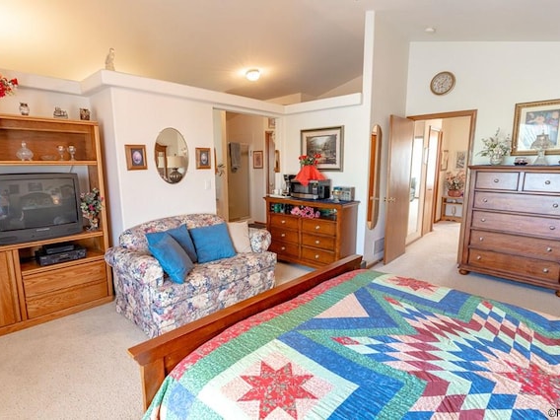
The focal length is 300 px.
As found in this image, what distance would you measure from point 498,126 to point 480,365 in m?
3.70

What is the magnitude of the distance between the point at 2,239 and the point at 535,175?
5061 millimetres

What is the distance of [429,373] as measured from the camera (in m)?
1.03

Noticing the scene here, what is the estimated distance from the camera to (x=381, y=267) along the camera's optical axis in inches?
161

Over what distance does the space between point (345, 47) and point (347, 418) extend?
4.79m

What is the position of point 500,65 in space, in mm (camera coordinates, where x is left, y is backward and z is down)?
(-2658, -3719, -1746)

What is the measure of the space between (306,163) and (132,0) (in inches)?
100

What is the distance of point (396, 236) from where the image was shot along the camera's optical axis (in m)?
4.43

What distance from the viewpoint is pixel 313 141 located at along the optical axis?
4385mm

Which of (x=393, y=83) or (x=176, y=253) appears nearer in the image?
(x=176, y=253)

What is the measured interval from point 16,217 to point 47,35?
1.92 metres

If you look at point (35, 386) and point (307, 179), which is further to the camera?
point (307, 179)

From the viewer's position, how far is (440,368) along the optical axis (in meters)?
1.06

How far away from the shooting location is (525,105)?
3.59 metres

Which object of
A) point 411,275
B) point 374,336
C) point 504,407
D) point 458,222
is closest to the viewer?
point 504,407

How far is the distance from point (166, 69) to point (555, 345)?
471 centimetres

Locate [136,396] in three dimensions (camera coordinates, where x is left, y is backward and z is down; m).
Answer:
(0.87, -1.82, 1.13)

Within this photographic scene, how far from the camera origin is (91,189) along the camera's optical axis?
10.4 feet

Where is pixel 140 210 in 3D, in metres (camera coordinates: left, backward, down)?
(1.42, -3.05, 0.00)

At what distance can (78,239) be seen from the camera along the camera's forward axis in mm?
2827

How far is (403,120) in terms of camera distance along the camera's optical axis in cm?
418

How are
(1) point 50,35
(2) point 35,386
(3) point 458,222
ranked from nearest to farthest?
(2) point 35,386, (1) point 50,35, (3) point 458,222

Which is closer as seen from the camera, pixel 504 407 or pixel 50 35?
pixel 504 407
